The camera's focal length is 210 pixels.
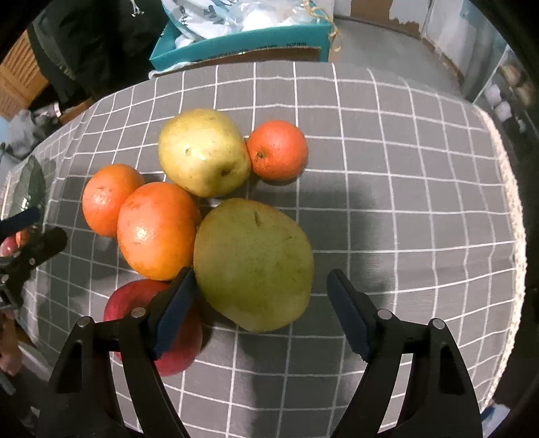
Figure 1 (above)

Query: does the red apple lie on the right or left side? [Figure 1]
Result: left
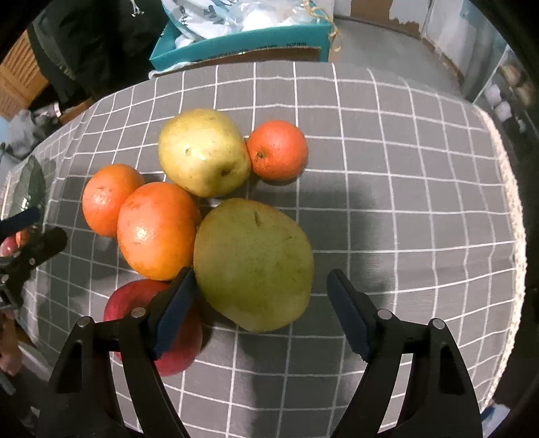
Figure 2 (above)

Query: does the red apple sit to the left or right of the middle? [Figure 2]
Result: left
